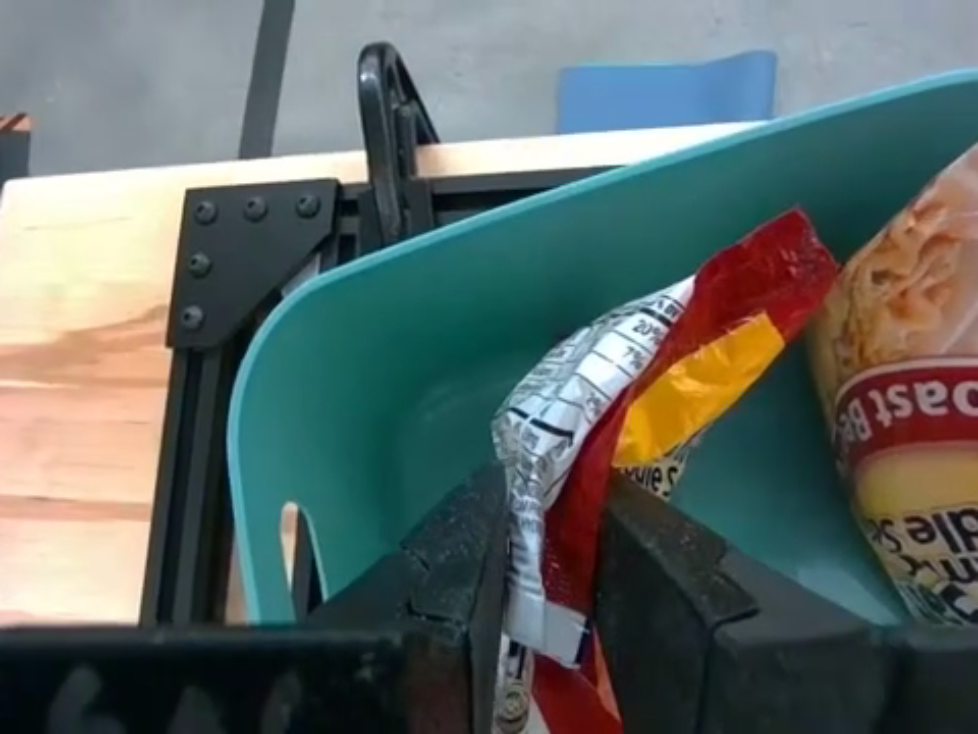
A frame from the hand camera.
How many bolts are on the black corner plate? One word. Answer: Five
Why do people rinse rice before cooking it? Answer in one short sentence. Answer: Rinsing washes off surface starch so the grains stick together less.
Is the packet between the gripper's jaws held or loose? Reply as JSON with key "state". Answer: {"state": "held"}
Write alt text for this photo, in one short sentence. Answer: A black gripper holds a crumpled red, white and yellow food packet over a teal bin on a wooden surface.
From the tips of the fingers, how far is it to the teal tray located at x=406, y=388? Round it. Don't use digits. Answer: eleven centimetres
